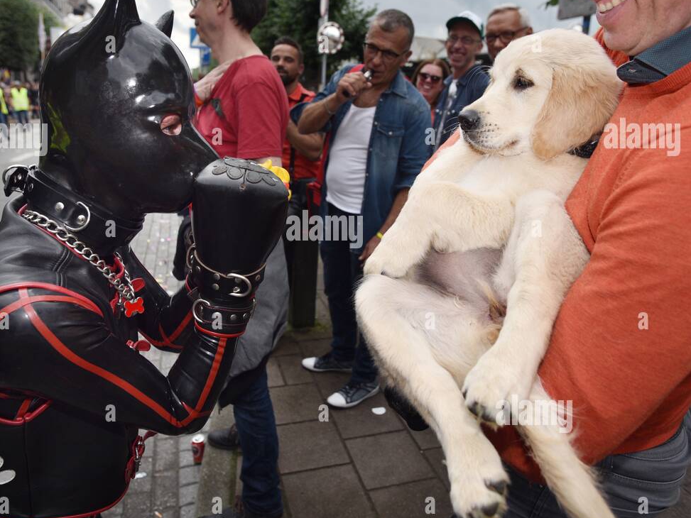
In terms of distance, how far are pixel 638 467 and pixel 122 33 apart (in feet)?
6.18

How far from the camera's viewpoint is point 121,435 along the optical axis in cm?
163

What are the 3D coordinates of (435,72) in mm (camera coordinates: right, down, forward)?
(1309, -2738, 7285)

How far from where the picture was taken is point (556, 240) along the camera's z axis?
4.36 ft

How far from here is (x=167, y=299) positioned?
2114mm

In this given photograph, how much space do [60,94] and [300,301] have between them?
13.2 feet

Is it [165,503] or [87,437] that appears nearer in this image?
[87,437]

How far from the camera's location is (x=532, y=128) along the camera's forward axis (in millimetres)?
1554

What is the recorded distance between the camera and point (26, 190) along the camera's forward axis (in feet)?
4.92

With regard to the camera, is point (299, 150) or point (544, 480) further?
point (299, 150)

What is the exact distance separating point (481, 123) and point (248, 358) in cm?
145

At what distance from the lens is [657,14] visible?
47.0 inches

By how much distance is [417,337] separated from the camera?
4.81 ft

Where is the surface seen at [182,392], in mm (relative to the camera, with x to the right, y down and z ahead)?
(-503, 409, 1490)

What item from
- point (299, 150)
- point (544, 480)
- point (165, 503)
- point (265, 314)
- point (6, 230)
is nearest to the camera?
point (544, 480)

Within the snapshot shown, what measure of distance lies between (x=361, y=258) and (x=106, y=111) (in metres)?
2.65

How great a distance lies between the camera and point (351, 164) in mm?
4015

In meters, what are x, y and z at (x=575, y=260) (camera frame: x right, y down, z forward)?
(0.60, 0.00, 1.32)

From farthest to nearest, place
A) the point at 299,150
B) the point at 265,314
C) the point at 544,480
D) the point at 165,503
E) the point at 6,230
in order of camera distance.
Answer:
the point at 299,150, the point at 165,503, the point at 265,314, the point at 6,230, the point at 544,480

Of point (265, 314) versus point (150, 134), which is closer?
point (150, 134)

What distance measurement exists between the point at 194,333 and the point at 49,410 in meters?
0.48

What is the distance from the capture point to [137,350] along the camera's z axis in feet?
5.85

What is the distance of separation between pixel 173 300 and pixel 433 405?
1.19 m
